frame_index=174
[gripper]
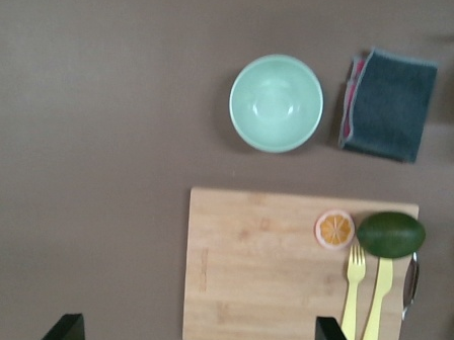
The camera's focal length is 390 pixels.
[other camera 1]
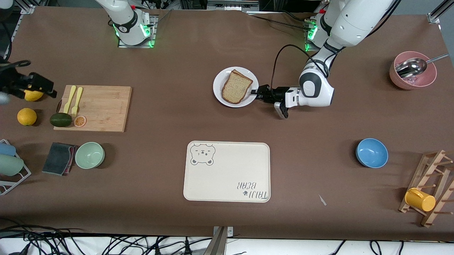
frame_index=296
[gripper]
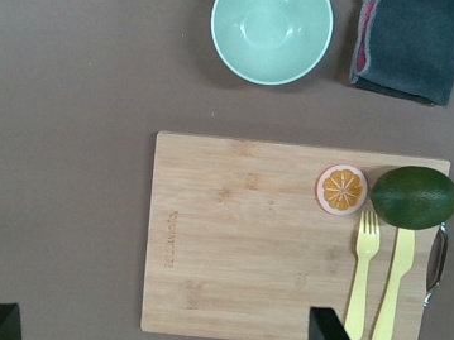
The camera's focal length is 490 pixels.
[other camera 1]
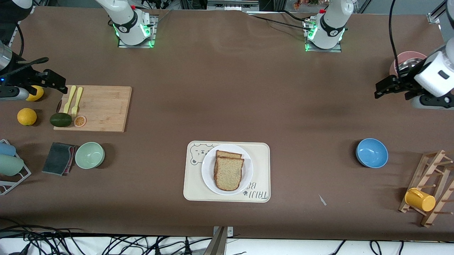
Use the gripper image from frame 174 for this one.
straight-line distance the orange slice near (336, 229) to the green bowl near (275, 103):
8 inches
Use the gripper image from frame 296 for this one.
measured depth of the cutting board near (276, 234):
22 inches
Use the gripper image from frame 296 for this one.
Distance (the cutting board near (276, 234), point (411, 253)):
6 inches
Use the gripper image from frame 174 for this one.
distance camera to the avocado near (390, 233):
20 inches
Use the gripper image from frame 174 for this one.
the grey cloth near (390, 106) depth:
21 inches
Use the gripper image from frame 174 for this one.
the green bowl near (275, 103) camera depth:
21 inches
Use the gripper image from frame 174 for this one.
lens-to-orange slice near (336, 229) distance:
22 inches
